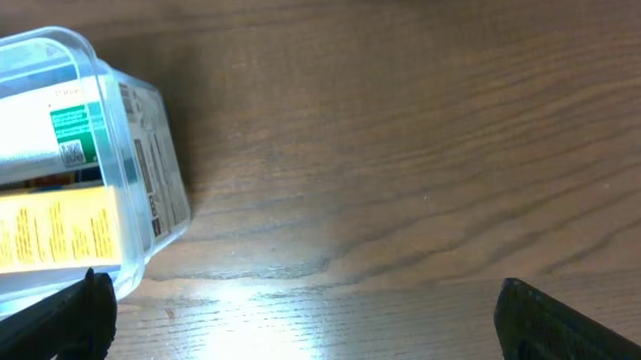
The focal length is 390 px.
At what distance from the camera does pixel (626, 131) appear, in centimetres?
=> It's roughly 25.0 cm from the lens.
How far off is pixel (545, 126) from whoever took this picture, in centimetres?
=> Approximately 25.3 cm.
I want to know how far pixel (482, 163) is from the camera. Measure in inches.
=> Maybe 10.1 in.
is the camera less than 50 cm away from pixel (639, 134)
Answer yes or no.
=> yes
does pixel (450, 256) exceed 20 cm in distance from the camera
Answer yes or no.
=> yes
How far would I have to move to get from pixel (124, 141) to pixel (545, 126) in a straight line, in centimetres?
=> Around 25.0 cm, point to point.
